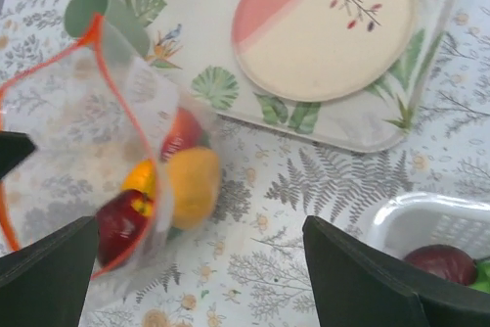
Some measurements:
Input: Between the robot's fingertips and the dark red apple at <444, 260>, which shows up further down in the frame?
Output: the dark red apple at <444, 260>
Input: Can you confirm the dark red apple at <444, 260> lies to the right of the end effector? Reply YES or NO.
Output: YES
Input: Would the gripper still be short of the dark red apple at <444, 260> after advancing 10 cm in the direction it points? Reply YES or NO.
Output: NO
